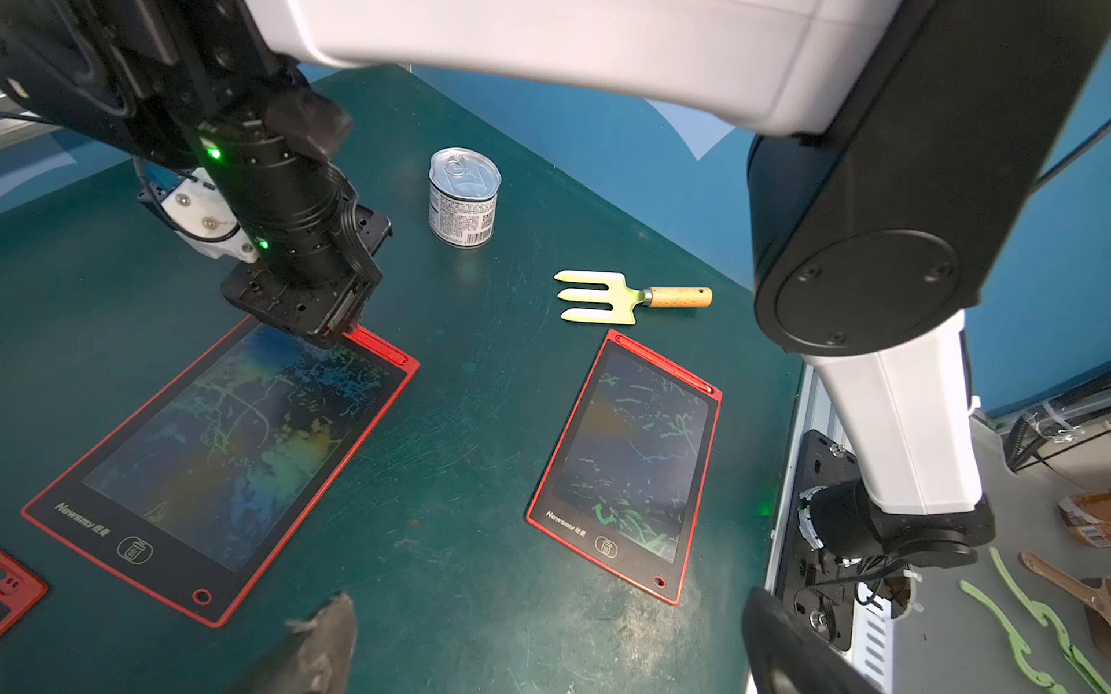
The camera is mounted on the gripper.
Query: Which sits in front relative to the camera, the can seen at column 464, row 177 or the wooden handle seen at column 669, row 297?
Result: can
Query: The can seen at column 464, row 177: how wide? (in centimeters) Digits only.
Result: 6.7
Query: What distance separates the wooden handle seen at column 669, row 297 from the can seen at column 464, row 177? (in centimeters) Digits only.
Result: 25.8
